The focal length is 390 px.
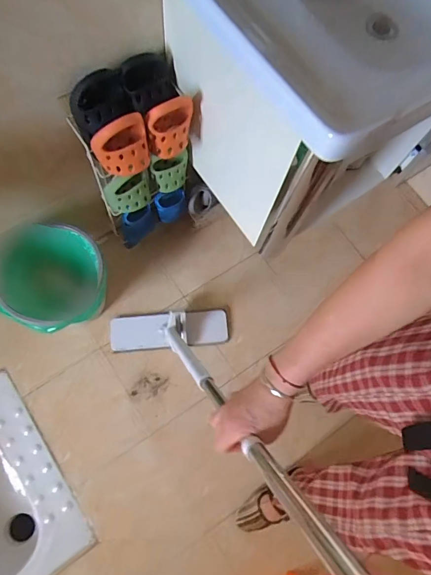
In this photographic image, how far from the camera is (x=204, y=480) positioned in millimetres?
1064

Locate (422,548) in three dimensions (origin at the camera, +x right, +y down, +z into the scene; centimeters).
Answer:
(29.4, 37.0, 54.8)

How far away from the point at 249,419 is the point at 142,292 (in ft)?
2.74

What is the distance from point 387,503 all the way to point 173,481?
0.61 m

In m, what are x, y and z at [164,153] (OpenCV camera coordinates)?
(-0.109, -0.286, 0.822)

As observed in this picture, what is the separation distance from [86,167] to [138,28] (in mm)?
348

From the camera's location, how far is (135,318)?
117.9cm

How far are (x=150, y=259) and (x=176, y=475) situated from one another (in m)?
0.64

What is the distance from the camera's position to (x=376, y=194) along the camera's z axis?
1.34 m

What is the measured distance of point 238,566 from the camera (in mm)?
1002

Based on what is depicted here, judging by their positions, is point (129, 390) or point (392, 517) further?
point (129, 390)

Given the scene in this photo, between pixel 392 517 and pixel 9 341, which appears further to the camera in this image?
pixel 9 341

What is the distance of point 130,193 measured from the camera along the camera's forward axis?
0.92m

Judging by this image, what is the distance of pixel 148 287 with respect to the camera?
1235mm

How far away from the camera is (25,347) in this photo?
114.2 centimetres

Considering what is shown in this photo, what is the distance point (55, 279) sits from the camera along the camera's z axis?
97.4 cm

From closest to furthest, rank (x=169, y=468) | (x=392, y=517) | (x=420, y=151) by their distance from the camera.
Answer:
(x=392, y=517) → (x=420, y=151) → (x=169, y=468)

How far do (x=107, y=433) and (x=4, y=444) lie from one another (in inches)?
11.12

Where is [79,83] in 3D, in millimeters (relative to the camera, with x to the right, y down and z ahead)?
(-255, -381, 722)

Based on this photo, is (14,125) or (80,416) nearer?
(14,125)

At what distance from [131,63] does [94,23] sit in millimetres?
86

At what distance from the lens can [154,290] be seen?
124.0 cm

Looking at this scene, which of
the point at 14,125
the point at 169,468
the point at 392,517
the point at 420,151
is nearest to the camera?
the point at 392,517
